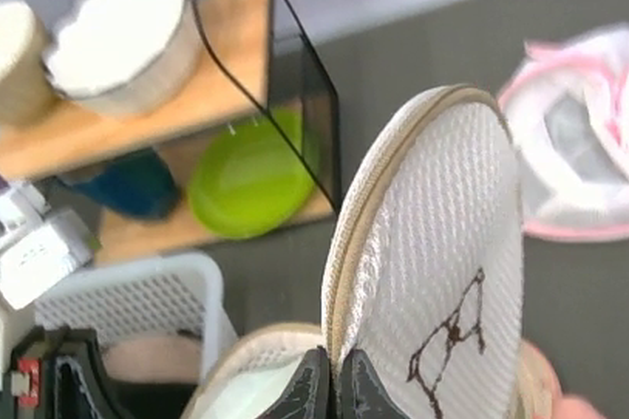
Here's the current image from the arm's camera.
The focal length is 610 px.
Question: In the real world, how wide is the green plate?
Answer: 119 mm

Question: Give the depth of the white basket relative to the camera.
Answer: 532 mm

Question: I'm trying to figure out if the green plate or the pink strap near (x=575, y=413) is closer to the camera. Which?
Answer: The pink strap

